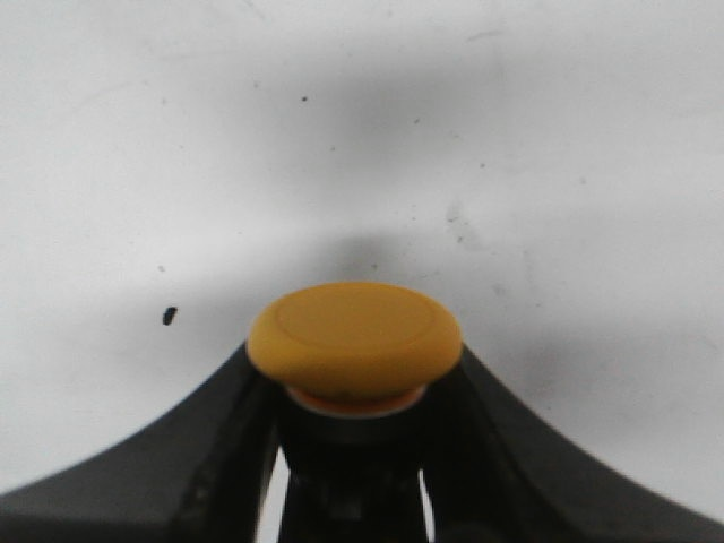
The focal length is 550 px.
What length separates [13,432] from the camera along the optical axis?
0.164 m

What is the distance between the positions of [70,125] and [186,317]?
6.0 cm

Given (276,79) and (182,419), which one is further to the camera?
(276,79)

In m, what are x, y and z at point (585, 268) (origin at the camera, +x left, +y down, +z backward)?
(-0.063, 0.006, -0.159)

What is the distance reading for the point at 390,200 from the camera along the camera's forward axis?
0.154 m

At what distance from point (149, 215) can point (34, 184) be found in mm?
31

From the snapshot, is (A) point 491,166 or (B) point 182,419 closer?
(B) point 182,419

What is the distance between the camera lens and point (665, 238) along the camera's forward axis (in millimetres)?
157

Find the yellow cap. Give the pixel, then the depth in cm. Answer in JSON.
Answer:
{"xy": [354, 339], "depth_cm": 9.8}

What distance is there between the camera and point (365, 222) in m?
0.155

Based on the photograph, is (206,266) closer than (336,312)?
No

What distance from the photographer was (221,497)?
2.66 inches

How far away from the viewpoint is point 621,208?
0.156 meters

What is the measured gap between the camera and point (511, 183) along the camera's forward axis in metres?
0.154

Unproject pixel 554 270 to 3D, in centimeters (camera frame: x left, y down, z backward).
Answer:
(-5.5, 0.7, -15.9)

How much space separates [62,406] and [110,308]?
0.033 meters

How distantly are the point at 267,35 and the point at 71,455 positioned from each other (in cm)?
13.3

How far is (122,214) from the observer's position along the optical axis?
6.05 inches
